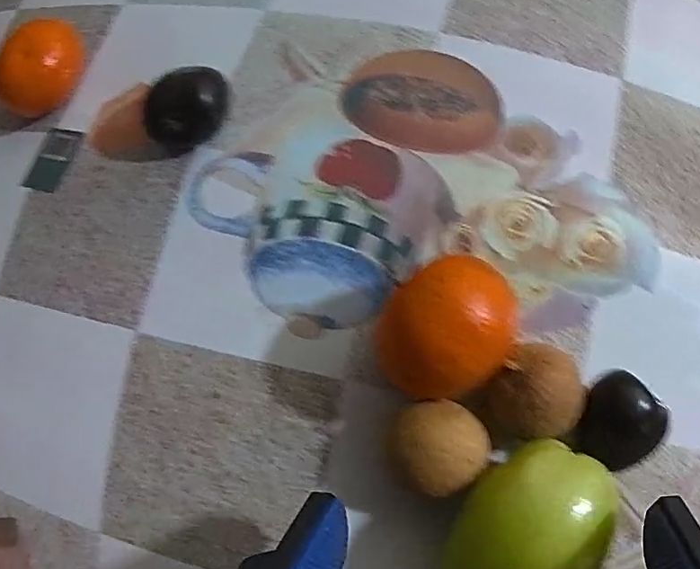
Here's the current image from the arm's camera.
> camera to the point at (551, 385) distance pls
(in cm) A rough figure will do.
12
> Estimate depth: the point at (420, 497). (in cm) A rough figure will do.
14
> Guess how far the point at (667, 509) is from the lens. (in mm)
90
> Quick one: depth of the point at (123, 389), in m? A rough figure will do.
0.15
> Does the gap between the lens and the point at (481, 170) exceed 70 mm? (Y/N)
Y
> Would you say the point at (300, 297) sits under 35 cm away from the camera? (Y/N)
Y
